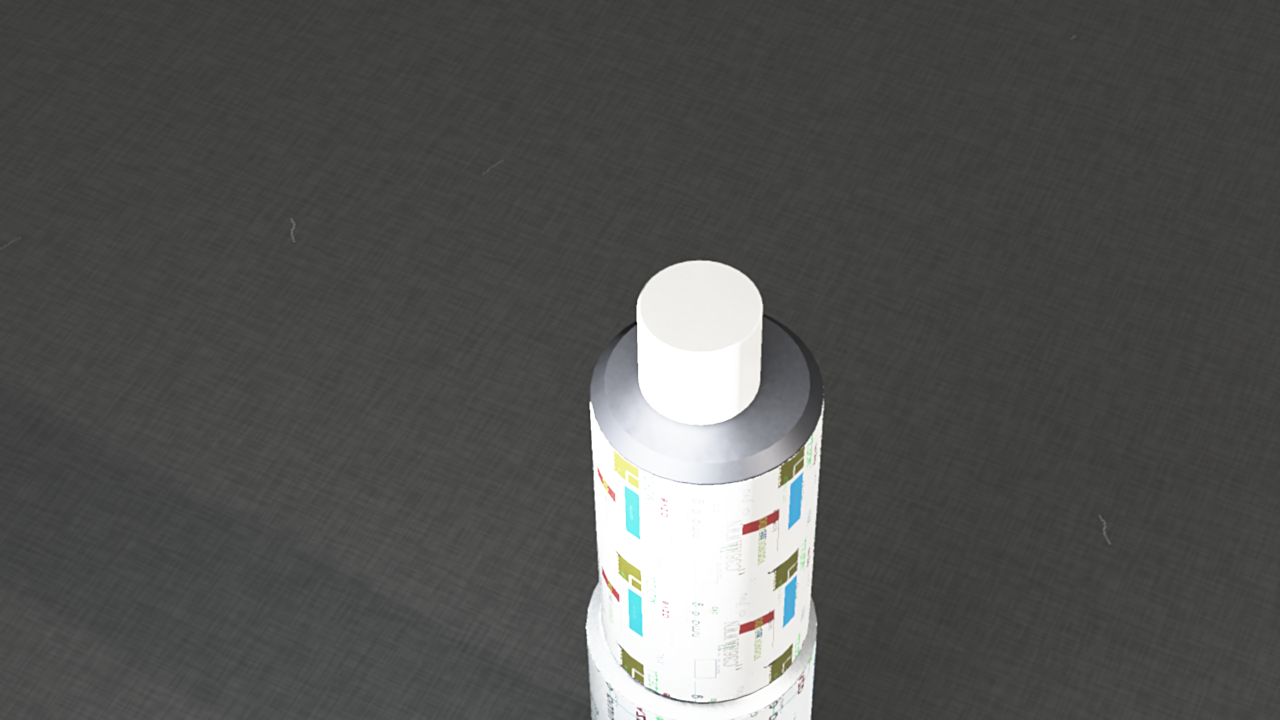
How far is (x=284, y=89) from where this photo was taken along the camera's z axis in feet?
3.933

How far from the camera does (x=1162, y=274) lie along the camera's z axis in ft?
3.653

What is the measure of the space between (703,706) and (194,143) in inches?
20.44

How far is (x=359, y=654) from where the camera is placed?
99.0 cm

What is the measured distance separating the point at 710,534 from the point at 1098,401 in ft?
1.376

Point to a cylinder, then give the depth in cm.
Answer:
(699, 341), 65.8 cm

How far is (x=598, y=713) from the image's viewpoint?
80.3cm

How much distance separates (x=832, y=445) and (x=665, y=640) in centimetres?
33.0

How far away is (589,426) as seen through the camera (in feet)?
3.487

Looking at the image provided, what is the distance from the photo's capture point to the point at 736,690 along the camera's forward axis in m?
0.756

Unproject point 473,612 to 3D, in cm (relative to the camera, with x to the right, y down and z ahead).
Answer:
(-6.8, 10.3, 100.2)

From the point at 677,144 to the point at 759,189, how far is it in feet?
0.160

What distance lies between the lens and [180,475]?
1049 millimetres

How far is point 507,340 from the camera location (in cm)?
109.4

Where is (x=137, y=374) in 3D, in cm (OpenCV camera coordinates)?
(-22.3, 0.6, 108.5)

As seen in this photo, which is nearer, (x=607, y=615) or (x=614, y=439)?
(x=614, y=439)

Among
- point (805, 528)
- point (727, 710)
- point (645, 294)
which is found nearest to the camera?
point (645, 294)

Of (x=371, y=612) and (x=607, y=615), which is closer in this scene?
(x=607, y=615)
